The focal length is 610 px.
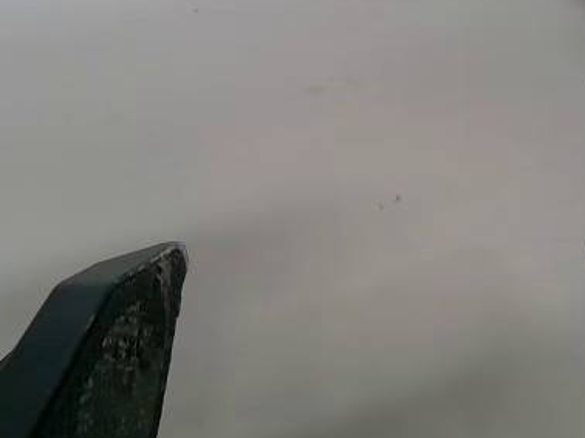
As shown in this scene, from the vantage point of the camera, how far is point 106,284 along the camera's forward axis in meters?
0.076

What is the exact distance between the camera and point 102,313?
71 mm

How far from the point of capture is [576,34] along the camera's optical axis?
260 millimetres

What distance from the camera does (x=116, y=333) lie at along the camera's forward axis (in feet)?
0.245

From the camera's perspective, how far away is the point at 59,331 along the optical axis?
6.8cm

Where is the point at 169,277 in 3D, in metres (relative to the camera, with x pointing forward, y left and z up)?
(0.099, 0.019, -0.009)

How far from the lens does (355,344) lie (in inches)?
5.84

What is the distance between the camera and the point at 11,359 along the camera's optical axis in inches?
2.58

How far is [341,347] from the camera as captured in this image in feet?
0.483

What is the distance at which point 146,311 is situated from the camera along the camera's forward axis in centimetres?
8.6

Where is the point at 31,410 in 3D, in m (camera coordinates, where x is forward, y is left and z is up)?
(0.059, 0.024, -0.018)
